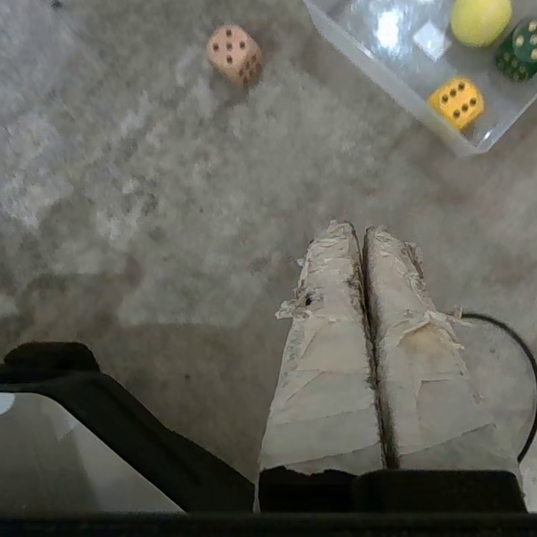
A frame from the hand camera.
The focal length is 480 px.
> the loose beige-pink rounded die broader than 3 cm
yep
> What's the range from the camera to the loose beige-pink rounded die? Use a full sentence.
The loose beige-pink rounded die is at a depth of 54.4 cm.
